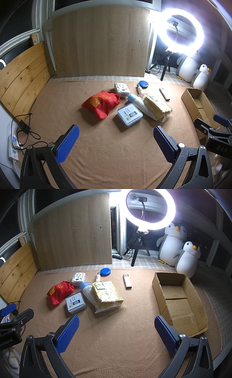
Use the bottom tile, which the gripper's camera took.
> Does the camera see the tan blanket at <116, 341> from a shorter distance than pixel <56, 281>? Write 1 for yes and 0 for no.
1
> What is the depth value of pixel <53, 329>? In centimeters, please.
24.3 centimeters
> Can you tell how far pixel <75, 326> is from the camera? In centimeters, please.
9.7 centimeters
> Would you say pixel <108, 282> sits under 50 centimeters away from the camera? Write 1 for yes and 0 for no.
1
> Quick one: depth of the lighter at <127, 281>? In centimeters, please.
37.5 centimeters
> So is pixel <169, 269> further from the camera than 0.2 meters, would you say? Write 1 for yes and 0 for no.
1
